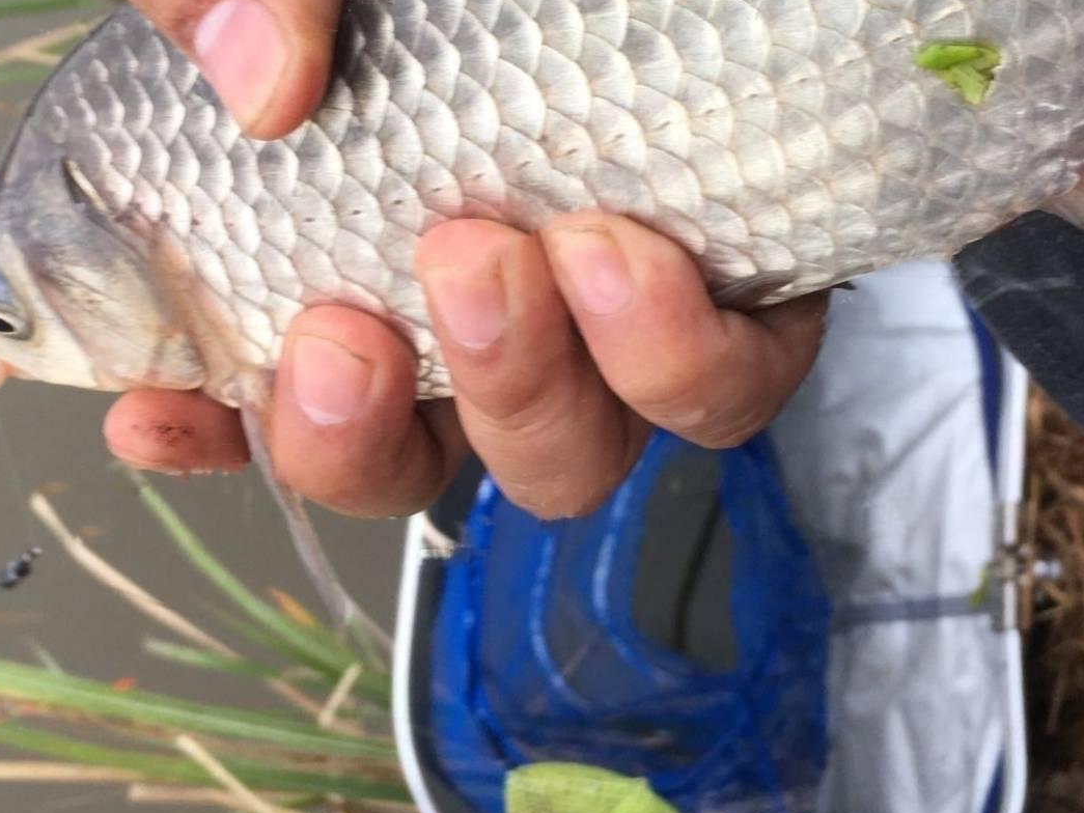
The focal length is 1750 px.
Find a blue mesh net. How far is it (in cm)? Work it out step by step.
Location: (626, 680)
Edge pixels: (439, 608), (821, 689)
Span in the image = sqrt((821 - 439)**2 + (689 - 608)**2) = 390 px
Physical span ~ 17.0 cm
Distance = focal length * physical span / span in the image = 1750 * 17.0 / 390 = 76.3 cm
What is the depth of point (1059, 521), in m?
0.80
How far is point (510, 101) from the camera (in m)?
0.42
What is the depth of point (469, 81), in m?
0.42
